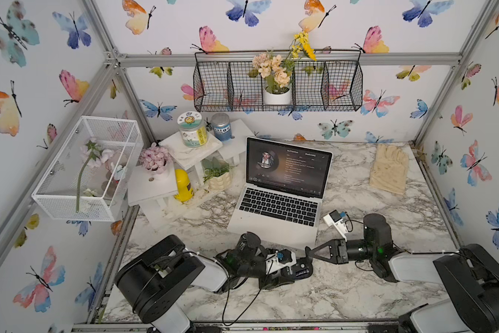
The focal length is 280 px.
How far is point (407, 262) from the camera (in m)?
0.614
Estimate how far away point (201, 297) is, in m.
0.831
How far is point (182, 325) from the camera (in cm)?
62.2
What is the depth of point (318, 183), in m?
0.995
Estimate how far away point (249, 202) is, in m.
1.028
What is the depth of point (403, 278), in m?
0.639
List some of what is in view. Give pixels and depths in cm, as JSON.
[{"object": "white stepped display stand", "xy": [143, 188], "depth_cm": 102.5}, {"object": "pink flower bouquet pot", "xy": [155, 158], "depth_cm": 82.6}, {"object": "white wire cage box", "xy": [94, 171], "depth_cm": 76.0}, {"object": "white pot with flowers", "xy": [276, 71], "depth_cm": 82.6}, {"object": "pink artificial flower stem", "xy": [92, 152], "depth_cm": 76.0}, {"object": "green lidded jar", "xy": [194, 129], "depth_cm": 84.7}]
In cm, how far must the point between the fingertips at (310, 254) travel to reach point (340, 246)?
9.5
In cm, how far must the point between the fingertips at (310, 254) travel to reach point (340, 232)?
10.7
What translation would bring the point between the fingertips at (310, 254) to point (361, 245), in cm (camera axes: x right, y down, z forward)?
13.4, -3.6, -3.4
